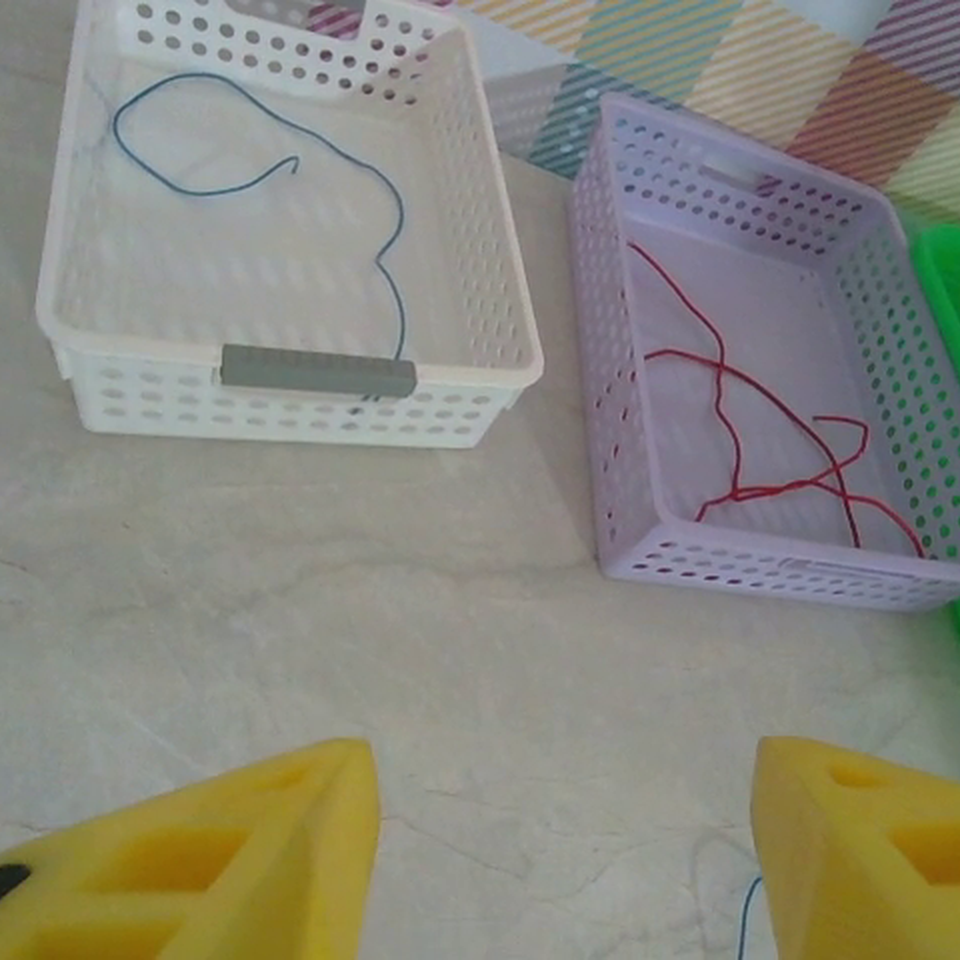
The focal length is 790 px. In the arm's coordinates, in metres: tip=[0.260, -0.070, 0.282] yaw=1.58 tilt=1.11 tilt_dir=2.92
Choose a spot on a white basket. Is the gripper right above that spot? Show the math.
White basket: at (291, 409)
Spot straight below the gripper: (270, 945)
Offset right in the image ≈ -0.037 m (as if seen from straight overhead; perspective puts the point's pixel right of the landing spot)
Offset up in the image ≈ 0.211 m
Image right, in the arm's axes = (cos(yaw), sin(yaw)) = (cos(1.58), sin(1.58)) = (-0.009, 1.000)
Image up, in the arm's axes = (-sin(yaw), cos(yaw)) = (-1.000, -0.009)
Move = offset right · image right + offset up · image up = -0.037 · (-0.009, 1.000) + 0.211 · (-1.000, -0.009) = (-0.211, -0.039) m
Target = tip + move = (0.260, -0.070) + (-0.211, -0.039) = (0.049, -0.109) m
Distance to move = √((-0.211)² + (-0.039)²) = 0.215 m
Lined up (within 0.02 m)? 0.215 ≥ 0.02, so no
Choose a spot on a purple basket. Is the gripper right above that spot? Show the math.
Purple basket: at (607, 399)
Spot straight below the gripper: (270, 945)
Offset right in the image ≈ 0.126 m
Offset up in the image ≈ 0.268 m
Image right, in the arm's axes = (cos(yaw), sin(yaw)) = (cos(1.58), sin(1.58)) = (-0.009, 1.000)
Image up, in the arm's axes = (-sin(yaw), cos(yaw)) = (-1.000, -0.009)
Move = offset right · image right + offset up · image up = 0.126 · (-0.009, 1.000) + 0.268 · (-1.000, -0.009) = (-0.269, 0.124) m
Target = tip + move = (0.260, -0.070) + (-0.269, 0.124) = (-0.009, 0.054) m
Distance to move = √((-0.269)² + 0.124²) = 0.296 m
Lined up (within 0.02 m)? 0.296 ≥ 0.02, so no
